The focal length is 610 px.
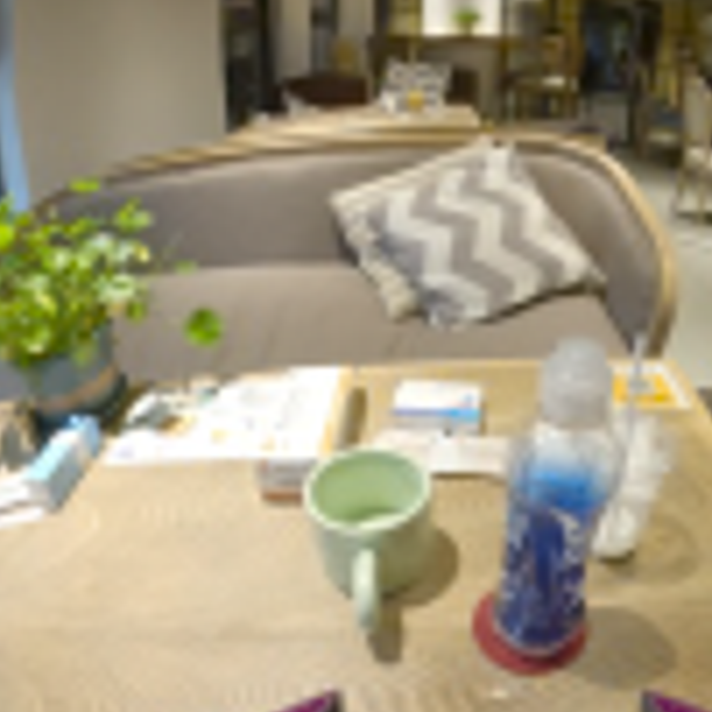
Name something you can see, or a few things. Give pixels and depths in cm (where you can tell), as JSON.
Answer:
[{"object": "blue label", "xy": [553, 511], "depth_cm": 31.4}, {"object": "leafy potted plant", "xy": [31, 306], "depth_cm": 63.8}, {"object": "small green cup", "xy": [370, 518]}]

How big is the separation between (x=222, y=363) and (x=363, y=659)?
931 mm

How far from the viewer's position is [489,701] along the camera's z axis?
1.244 feet

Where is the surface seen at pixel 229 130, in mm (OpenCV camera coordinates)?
(-863, -1451, 3707)

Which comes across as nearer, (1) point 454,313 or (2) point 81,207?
(1) point 454,313

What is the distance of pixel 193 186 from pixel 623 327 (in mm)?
1196

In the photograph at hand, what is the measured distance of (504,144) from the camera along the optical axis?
1501 millimetres

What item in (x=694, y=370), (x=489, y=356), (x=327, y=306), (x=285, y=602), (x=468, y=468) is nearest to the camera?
(x=285, y=602)

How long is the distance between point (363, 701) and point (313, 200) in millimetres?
1400

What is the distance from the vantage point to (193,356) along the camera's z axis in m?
1.321

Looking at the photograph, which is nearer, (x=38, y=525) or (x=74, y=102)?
(x=38, y=525)

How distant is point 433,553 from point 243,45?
13.591 ft

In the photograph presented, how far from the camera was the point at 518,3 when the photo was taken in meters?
5.261

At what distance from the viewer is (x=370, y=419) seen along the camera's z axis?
689 mm

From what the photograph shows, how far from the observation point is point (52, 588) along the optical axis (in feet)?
1.700

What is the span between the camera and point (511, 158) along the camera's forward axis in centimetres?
144.4

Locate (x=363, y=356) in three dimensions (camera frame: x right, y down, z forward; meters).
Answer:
(0.013, -0.001, 1.260)

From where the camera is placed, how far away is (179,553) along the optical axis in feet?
1.785
